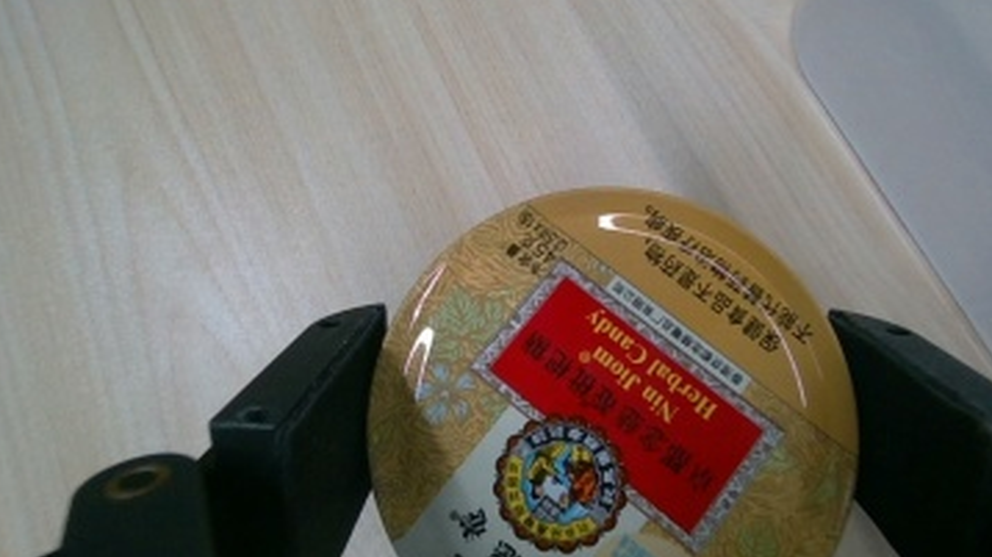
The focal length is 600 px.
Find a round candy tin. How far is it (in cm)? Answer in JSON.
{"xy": [613, 417], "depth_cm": 7.9}
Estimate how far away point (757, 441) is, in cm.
7.8
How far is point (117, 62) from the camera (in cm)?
15.5
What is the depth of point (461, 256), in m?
0.08
